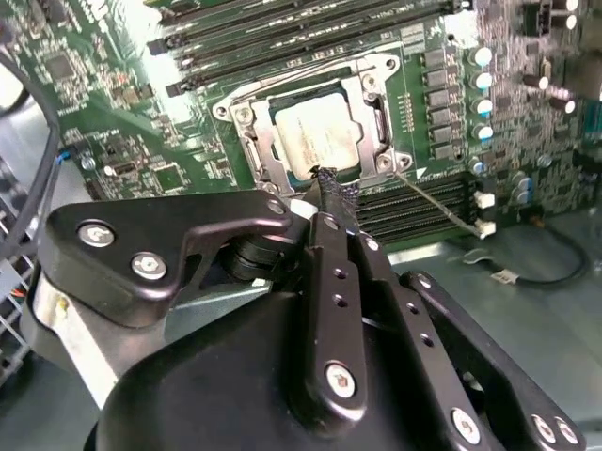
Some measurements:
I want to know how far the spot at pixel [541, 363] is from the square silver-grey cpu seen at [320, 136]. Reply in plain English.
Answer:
About 6.0 inches, straight-line.
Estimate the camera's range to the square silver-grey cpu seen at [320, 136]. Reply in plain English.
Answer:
Its depth is about 8.1 inches.
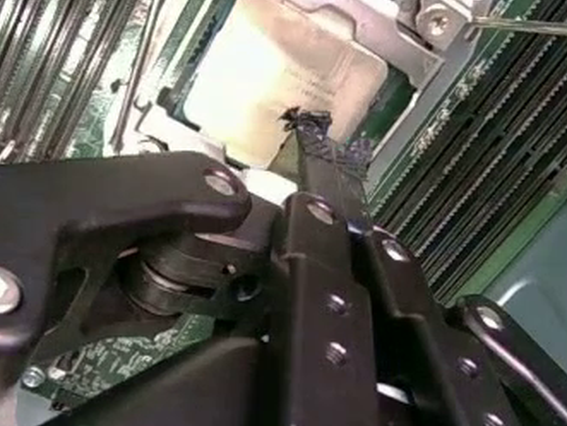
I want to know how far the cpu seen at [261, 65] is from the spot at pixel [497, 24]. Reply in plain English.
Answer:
About 2.3 inches, straight-line.
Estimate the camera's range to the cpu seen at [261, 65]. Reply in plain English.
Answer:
Its depth is about 6.8 inches.
